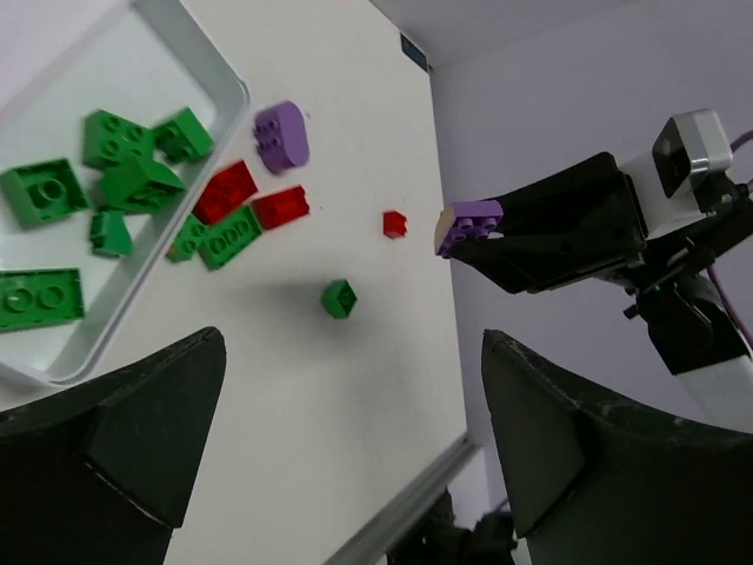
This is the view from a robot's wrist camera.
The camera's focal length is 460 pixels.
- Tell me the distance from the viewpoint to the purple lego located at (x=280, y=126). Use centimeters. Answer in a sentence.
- From where the picture was taken, the purple lego located at (x=280, y=126) is about 43.0cm away.
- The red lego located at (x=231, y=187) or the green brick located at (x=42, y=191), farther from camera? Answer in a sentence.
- Of the red lego located at (x=231, y=187) and the green brick located at (x=42, y=191), the camera is farther from the red lego.
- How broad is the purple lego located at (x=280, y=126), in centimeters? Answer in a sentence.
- Measured across, the purple lego located at (x=280, y=126) comes to 4.9cm.
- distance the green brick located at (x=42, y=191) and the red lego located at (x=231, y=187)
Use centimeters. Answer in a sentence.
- The distance separating the green brick located at (x=42, y=191) and the red lego located at (x=231, y=187) is roughly 14.8cm.
